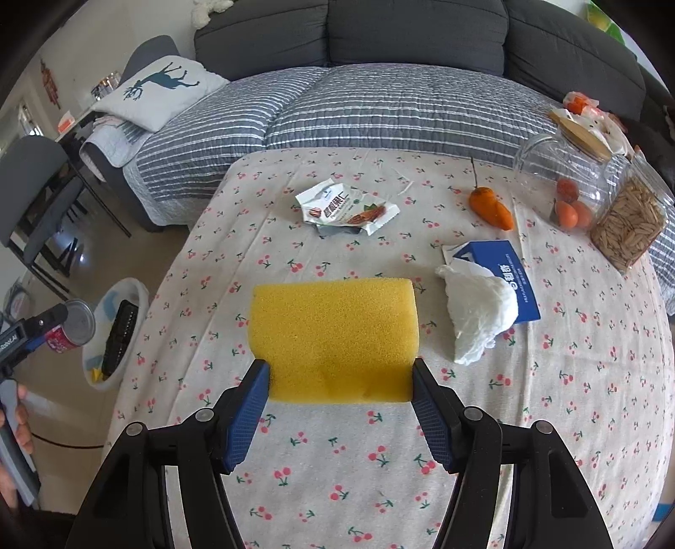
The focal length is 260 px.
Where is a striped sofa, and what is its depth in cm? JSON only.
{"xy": [380, 105], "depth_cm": 34.1}
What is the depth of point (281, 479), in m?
0.162
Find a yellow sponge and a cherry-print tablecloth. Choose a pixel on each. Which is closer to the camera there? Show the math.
Yellow sponge: pixel (333, 338), depth ~ 11.3 cm
Cherry-print tablecloth: pixel (380, 486), depth ~ 15.3 cm
Comparison: 11.3 < 15.3
Closer: yellow sponge
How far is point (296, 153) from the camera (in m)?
0.363
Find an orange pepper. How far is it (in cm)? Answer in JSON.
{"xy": [492, 207], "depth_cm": 23.9}
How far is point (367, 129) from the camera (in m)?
0.350
